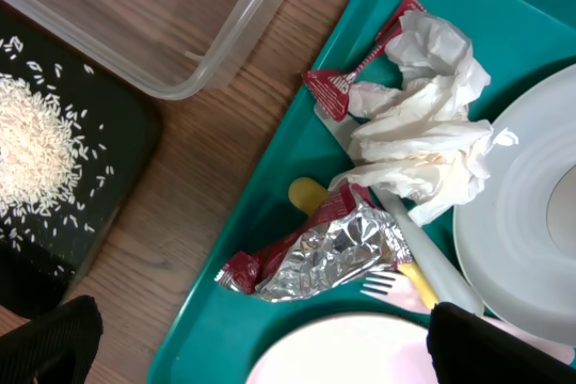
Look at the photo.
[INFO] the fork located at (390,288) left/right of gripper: right
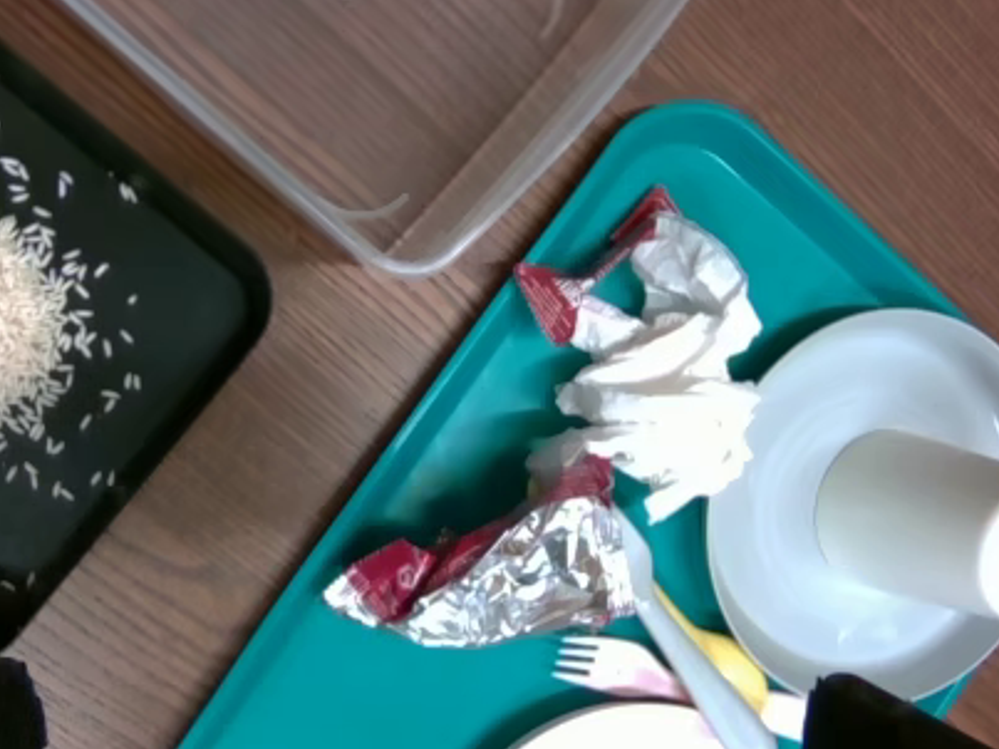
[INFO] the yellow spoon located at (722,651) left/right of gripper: right
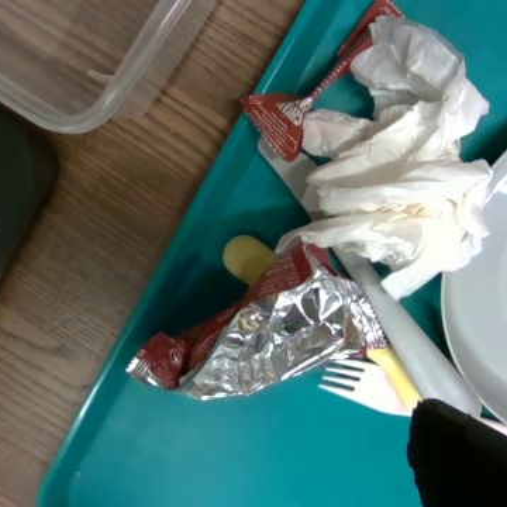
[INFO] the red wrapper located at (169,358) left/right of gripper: left
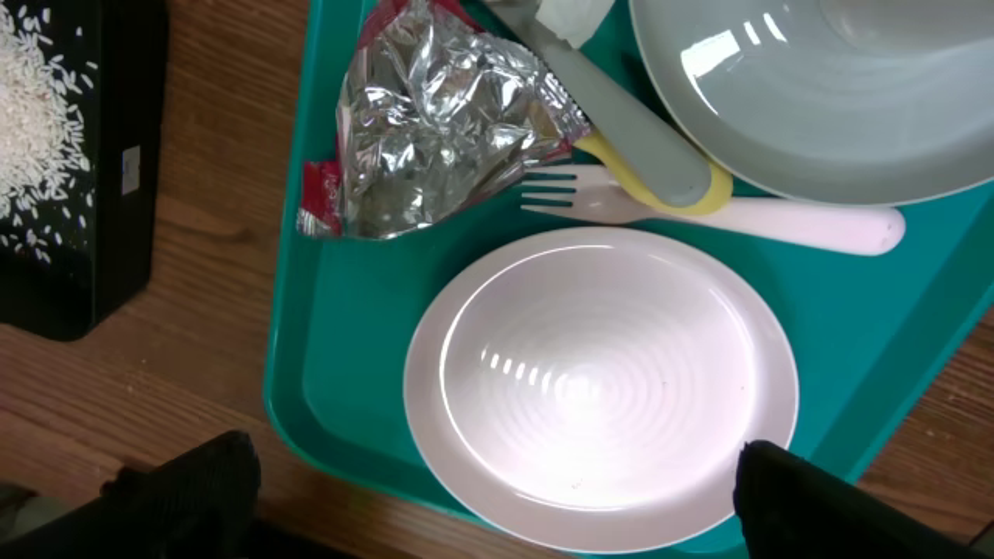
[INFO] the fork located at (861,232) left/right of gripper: right
